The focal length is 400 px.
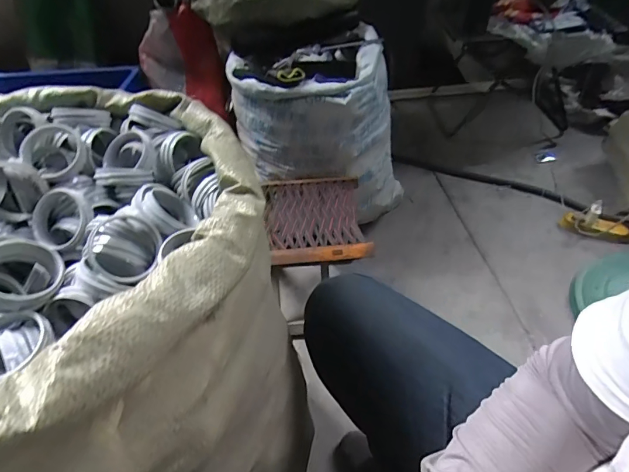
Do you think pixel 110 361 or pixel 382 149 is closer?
pixel 110 361

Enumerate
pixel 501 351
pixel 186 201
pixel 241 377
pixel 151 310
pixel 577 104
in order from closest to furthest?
1. pixel 151 310
2. pixel 241 377
3. pixel 186 201
4. pixel 501 351
5. pixel 577 104

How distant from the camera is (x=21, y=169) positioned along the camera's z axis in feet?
1.280

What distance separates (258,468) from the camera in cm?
44.3

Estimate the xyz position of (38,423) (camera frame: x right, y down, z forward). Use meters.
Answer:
(-0.152, 0.104, 0.220)

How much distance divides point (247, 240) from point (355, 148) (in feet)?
2.323

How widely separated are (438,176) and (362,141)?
19.82 inches

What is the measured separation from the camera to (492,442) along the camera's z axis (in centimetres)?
33.4

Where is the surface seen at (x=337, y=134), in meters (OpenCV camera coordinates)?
(0.054, -0.245, 0.959)

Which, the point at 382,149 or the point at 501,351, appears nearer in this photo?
the point at 501,351

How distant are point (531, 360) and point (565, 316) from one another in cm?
76.1

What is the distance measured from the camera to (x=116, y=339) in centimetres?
25.6

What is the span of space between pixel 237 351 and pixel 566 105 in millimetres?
1723

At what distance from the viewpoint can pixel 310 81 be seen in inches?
34.94

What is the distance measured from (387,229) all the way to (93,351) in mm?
1041

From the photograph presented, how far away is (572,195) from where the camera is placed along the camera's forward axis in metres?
1.271

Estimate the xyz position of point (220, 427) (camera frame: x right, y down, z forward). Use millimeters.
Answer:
(-83, 169, 352)

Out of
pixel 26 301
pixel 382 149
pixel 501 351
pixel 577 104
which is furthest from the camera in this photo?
pixel 577 104

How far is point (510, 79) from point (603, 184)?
628mm

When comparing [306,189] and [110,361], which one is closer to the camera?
[110,361]

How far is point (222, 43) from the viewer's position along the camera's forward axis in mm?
1102

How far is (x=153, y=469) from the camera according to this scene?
0.303m

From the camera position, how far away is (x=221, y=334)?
0.335 m
